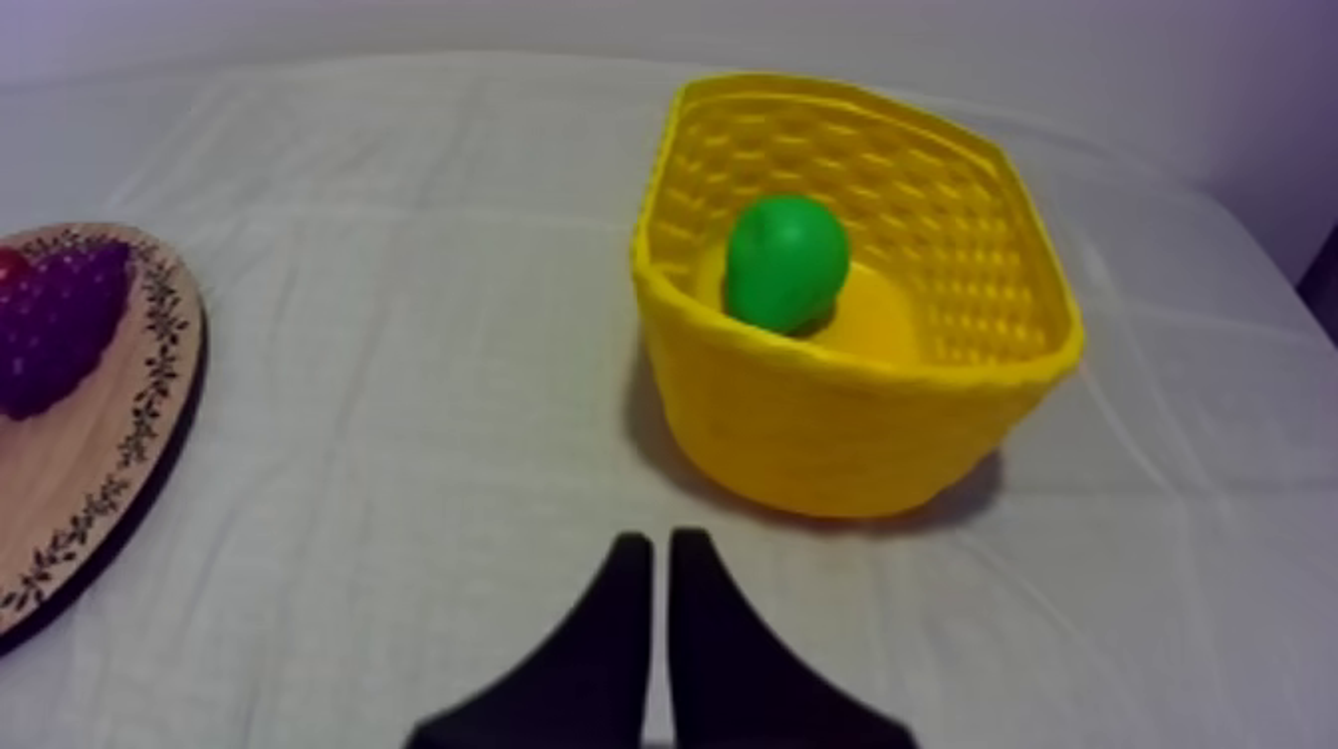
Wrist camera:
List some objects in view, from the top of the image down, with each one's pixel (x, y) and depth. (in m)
green toy fruit: [789, 255], 0.349 m
yellow basket: [956, 315], 0.388 m
purple grape bunch: [58, 315], 0.279 m
round wooden tray: [78, 477], 0.258 m

